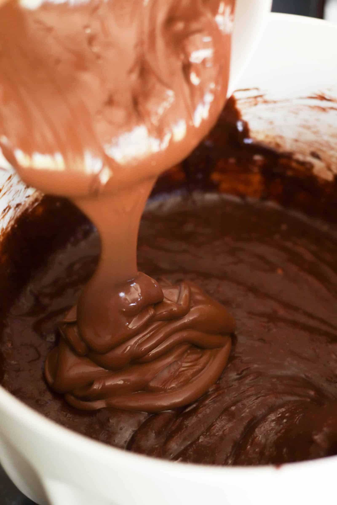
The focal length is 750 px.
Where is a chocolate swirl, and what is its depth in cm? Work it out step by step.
Location: (145, 350)
Endpoints: (48, 382), (233, 319)
Size in the image = sqrt((233 - 48)**2 + (382 - 319)**2) = 195 px
Real size ~ 10.0 cm
Distance from the camera = focal length * real size / size in the image = 750 * 10.0 / 195 = 38.5 cm
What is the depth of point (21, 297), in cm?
44.9
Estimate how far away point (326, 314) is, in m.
0.448
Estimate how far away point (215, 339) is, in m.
0.407
